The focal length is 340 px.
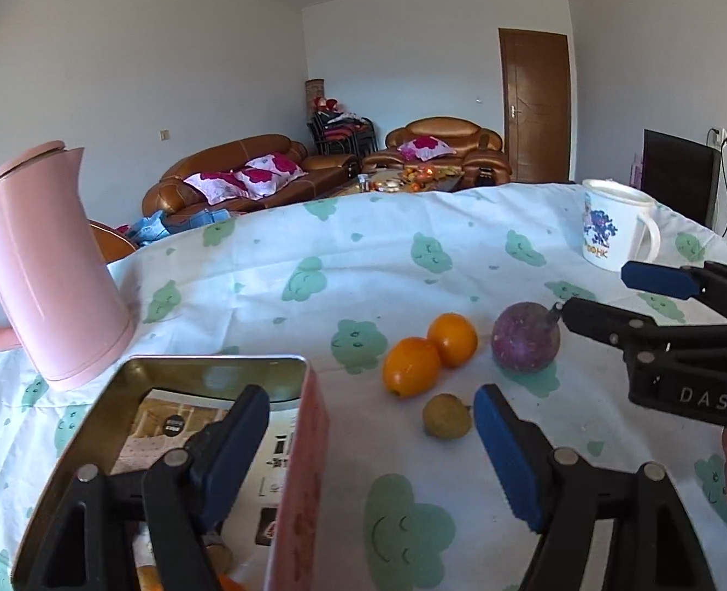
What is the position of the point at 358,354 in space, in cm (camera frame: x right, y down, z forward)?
(-0.4, 4.5, 25.3)

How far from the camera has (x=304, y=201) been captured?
2613mm

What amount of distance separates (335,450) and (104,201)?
2643 millimetres

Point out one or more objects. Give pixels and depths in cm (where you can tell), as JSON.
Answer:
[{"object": "pink kettle", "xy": [46, 267]}, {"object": "small yellow-green fruit", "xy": [446, 416], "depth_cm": 17.2}, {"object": "open pink tin", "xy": [292, 453], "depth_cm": 12.9}, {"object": "purple round fruit", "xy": [526, 337], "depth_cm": 19.5}]

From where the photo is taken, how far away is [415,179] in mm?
2001

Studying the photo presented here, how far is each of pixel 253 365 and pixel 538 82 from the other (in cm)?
450.7

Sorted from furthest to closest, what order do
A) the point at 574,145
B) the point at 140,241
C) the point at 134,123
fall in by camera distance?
the point at 574,145, the point at 134,123, the point at 140,241

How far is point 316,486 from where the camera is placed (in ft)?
0.496

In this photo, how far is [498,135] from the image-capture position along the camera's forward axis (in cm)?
338.2

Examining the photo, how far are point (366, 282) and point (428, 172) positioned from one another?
6.140 feet

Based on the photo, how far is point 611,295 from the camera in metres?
0.281

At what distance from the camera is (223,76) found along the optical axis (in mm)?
2653

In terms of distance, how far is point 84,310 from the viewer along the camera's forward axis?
0.787 feet

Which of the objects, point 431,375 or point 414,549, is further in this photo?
point 431,375

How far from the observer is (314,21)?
3.458m

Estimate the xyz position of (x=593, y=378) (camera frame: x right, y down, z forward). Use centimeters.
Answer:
(16.7, 6.0, 19.6)

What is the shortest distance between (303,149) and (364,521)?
3974mm

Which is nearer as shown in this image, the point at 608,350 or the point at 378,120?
the point at 608,350
